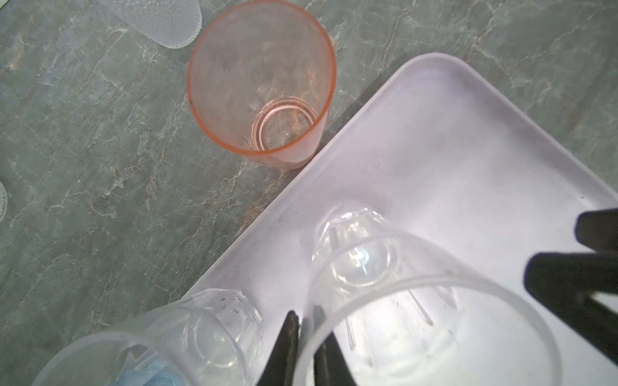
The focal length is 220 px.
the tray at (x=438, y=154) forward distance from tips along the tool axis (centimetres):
9.9
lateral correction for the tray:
right
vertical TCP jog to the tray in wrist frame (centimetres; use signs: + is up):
+4.0
